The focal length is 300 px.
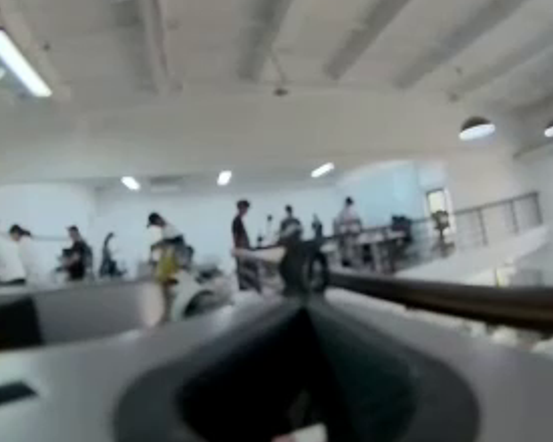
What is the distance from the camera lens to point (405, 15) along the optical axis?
3.090 metres

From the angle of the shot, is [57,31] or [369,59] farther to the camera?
[369,59]

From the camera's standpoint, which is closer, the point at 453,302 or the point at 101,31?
the point at 453,302

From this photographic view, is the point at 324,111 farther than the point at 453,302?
Yes

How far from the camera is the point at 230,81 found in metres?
4.322

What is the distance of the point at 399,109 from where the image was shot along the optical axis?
4.952 m

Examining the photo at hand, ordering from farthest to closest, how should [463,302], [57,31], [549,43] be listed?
[549,43] > [57,31] > [463,302]

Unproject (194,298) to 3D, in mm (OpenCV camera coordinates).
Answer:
(-396, 379, 1470)

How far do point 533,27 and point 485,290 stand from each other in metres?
5.076

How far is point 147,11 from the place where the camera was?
238.0cm

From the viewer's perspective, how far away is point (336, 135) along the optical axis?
15.632 ft

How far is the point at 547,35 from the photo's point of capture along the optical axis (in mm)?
2985

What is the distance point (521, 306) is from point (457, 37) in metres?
4.809

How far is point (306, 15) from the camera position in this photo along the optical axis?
3135 millimetres

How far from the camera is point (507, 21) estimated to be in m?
2.873

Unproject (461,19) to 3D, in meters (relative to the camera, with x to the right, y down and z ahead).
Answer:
(2.633, -2.758, 3.162)

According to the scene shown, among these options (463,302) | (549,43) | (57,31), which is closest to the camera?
(463,302)

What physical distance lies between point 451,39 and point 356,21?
1.670 meters

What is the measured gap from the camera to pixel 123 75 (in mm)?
3636

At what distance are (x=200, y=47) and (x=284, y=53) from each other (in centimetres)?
124.9

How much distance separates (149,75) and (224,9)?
1574 mm

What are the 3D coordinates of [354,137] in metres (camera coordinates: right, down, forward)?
(1.329, -1.388, 4.838)

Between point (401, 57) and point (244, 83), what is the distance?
8.564ft
